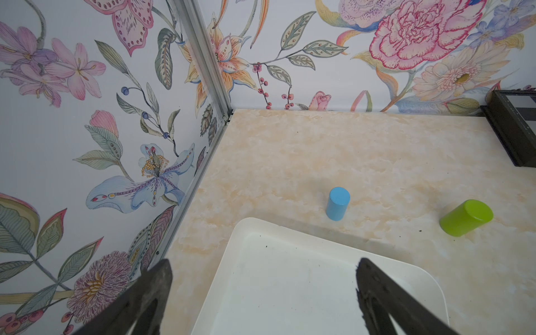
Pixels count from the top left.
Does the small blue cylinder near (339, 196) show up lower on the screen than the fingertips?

No.

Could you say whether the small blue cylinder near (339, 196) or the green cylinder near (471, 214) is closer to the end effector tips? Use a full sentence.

Of the small blue cylinder near (339, 196) and the green cylinder near (471, 214), the one with less distance to the fingertips is the small blue cylinder.

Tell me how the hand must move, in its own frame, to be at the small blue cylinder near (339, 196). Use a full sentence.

The fingertips will meet the small blue cylinder near (339, 196) after a gripper-frame move of 11.2 cm to the right, 8.2 cm down and 17.0 cm forward.

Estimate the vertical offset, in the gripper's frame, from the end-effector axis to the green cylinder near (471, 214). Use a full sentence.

The TCP, moving up or down in the gripper frame to center on the green cylinder near (471, 214), needs to go 7.7 cm down.

